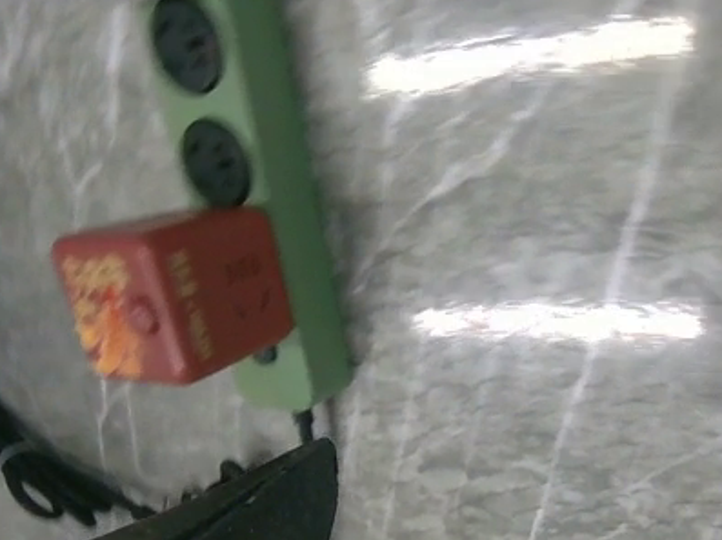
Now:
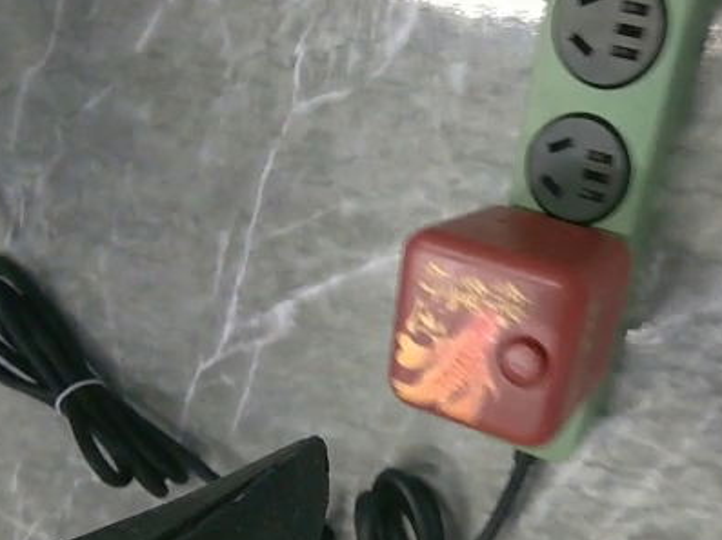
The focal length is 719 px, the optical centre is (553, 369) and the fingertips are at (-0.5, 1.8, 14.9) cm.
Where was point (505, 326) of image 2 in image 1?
[123, 289]
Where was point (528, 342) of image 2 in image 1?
[140, 297]
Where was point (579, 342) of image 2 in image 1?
[175, 287]
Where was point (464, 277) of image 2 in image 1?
[88, 262]
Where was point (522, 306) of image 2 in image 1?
[124, 270]
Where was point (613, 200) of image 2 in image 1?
[244, 179]
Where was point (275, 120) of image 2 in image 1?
[69, 205]
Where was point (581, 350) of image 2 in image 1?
[181, 293]
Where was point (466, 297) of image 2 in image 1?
[95, 277]
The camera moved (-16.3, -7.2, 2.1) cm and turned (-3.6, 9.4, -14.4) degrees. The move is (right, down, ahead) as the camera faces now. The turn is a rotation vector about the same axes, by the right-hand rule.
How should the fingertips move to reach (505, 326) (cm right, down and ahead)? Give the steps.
Match in image 1: (123, 289)
Lens distortion: small
Without the rotation = (123, 289) rotated by (3.6, -9.4, 14.4) degrees = (-17, 95)
Parallax in x = -17 - 505 = -522 px
Pixels from centre = -17 - 553 = -570 px
Depth = (focal length * move right - pixels from centre * move ahead) / parallax = (719 * (-16.3) - (-570) * 2.1) / (-522) = (-11719.7 - (-1197)) / (-522) = -10522.7 / (-522) = 20.2 cm
Right of the camera = (x - centre x) * depth / focal length = (505 - 553) * 20.2 / 719 = -1.3 cm
Down from the camera = (y - centre y) * depth / focal length = (326 - 369) * 20.2 / 719 = -1.2 cm
From the fingertips = (right, down, depth) - fingertips = (-1.3, -1.2, 20.2) - (-0.5, 1.8, 14.9) = (-0.8, -3.0, 5.3) cm
Between the fingers? no
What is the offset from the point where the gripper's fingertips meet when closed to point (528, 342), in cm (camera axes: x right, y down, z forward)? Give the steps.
Match in image 1: (140, 297)
Lens distortion: small
Without the rotation = (140, 297) rotated by (3.6, -9.4, 14.4) degrees = (2, 110)
Parallax in x = 2 - 528 = -526 px
Pixels from centre = 2 - 553 = -551 px
Depth = (focal length * move right - pixels from centre * move ahead) / parallax = (719 * (-16.3) - (-551) * 2.1) / (-526) = (-11719.7 - (-1157.1)) / (-526) = -10562.6 / (-526) = 20.1 cm
Right of the camera = (x - centre x) * depth / focal length = (528 - 553) * 20.1 / 719 = -0.7 cm
Down from the camera = (y - centre y) * depth / focal length = (342 - 369) * 20.1 / 719 = -0.8 cm
From the fingertips = (right, down, depth) - fingertips = (-0.7, -0.8, 20.1) - (-0.5, 1.8, 14.9) = (-0.2, -2.6, 5.2) cm
Between the fingers? no
